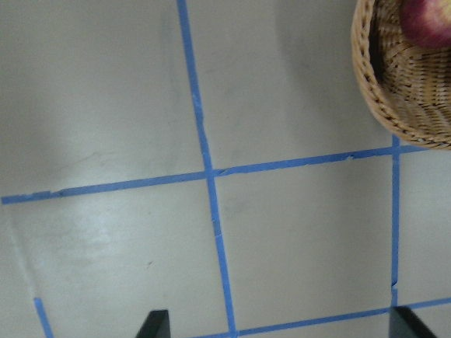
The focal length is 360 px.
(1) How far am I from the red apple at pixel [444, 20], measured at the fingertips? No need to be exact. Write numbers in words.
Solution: Three hundred thirty-six millimetres.
